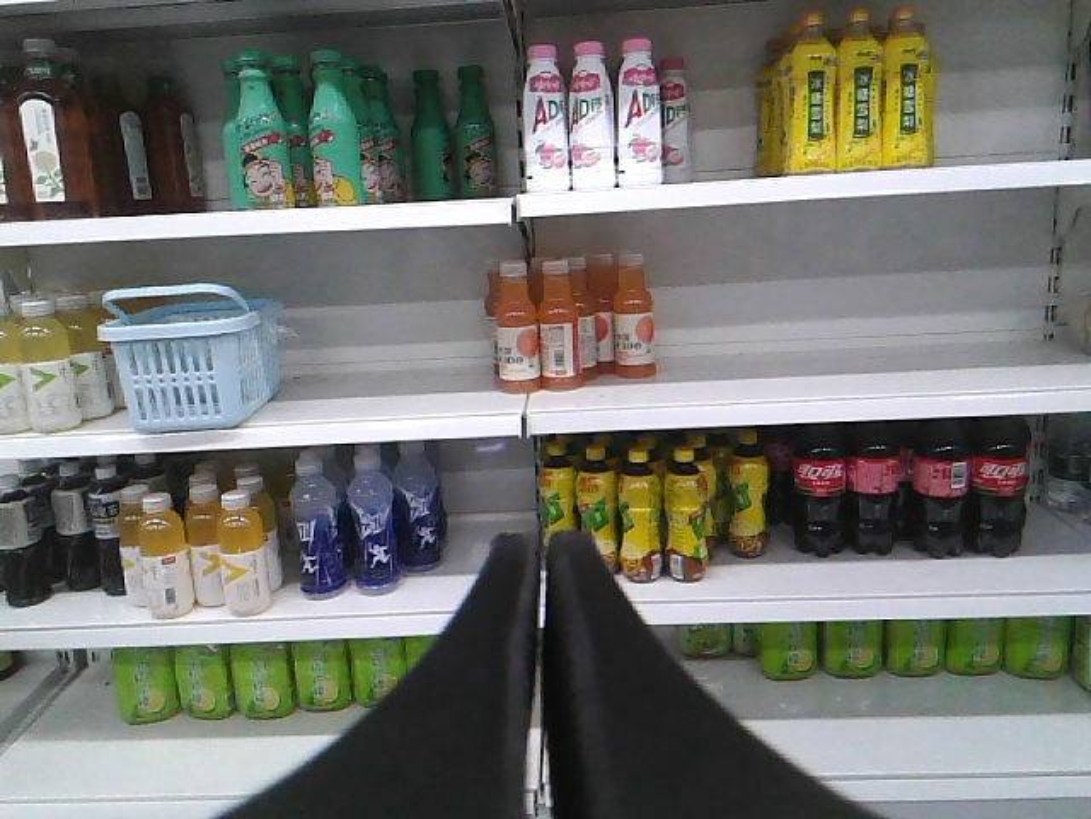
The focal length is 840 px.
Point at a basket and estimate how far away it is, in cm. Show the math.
Pixel: (198, 362)
Endpoints: (116, 361), (276, 352)
Span in pixels = √((276 - 116)² + (361 - 352)²) = 160 px
Actual span ≈ 23.3 cm
Depth = focal length · actual span / span in pixels = 840 · 23.3 / 160 = 122.3 cm
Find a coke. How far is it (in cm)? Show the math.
Pixel: (820, 444)
Endpoints: (795, 489), (844, 489)
Span in pixels = 844 - 795 = 49 px
Actual span ≈ 7.4 cm
Depth = focal length · actual span / span in pixels = 840 · 7.4 / 49 = 126.9 cm
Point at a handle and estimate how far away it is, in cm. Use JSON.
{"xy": [225, 290], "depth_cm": 113.3}
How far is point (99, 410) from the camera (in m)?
1.109
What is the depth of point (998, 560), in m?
1.310
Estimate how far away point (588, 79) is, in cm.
116.4
